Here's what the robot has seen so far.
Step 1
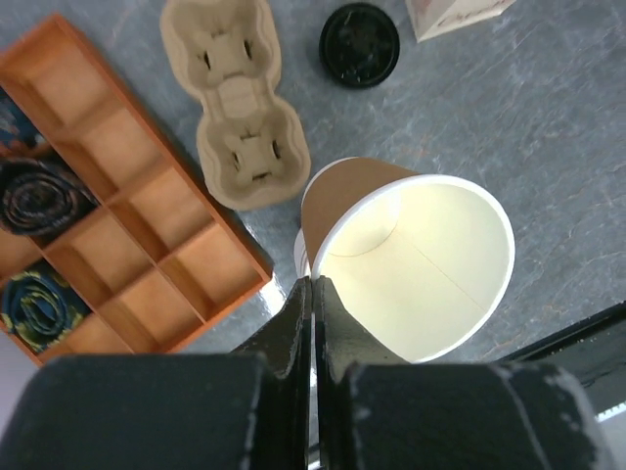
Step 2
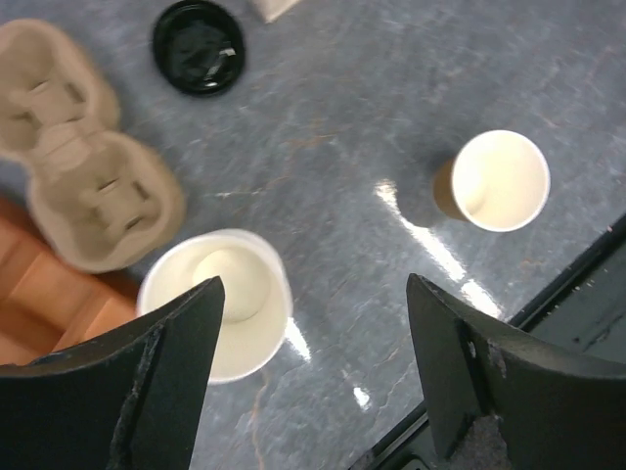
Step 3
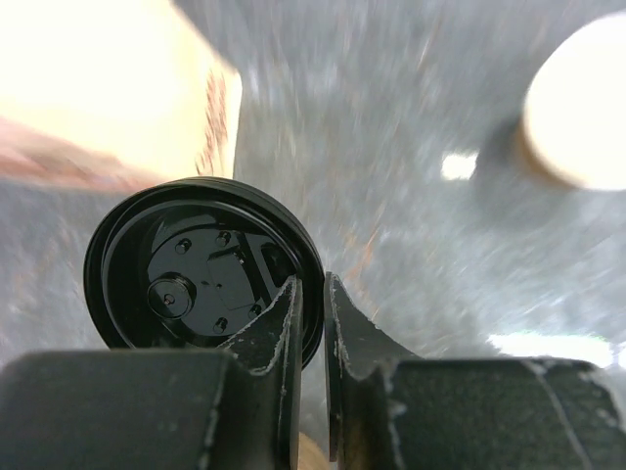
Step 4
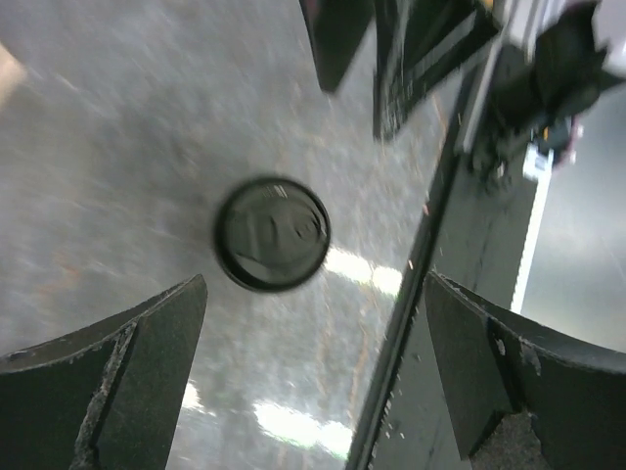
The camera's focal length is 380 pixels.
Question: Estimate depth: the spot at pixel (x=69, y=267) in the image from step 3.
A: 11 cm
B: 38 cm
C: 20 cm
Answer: B

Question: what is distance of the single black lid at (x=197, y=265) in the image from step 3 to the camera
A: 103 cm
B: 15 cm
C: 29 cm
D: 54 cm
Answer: B

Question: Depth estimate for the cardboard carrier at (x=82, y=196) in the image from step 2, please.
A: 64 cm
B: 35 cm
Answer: B

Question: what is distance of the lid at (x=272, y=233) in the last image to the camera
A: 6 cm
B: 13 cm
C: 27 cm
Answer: C

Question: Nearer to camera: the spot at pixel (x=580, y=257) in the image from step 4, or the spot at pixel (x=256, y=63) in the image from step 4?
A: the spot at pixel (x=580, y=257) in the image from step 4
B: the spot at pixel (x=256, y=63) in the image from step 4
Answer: B

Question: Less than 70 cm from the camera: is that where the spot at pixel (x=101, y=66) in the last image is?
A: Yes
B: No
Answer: A

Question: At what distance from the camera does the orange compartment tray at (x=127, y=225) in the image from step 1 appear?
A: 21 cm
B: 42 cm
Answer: B

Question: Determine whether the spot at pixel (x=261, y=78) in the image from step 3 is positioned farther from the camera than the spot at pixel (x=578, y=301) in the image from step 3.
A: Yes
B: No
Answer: A

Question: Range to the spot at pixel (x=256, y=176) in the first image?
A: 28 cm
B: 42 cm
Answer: B

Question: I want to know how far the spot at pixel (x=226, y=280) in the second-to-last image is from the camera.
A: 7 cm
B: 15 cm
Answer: B

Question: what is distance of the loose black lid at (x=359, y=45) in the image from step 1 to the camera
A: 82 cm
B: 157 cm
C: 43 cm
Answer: C

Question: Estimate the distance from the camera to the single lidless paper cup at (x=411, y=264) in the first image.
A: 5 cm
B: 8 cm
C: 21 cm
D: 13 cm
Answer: C

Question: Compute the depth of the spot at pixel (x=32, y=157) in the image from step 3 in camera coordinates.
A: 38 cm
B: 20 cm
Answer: B

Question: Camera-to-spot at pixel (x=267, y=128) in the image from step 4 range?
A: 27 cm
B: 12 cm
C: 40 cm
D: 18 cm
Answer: C

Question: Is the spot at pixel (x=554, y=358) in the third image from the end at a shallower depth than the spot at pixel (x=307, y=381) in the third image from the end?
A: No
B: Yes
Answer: B

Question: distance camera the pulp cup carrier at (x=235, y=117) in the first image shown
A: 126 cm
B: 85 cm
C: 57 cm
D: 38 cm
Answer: D

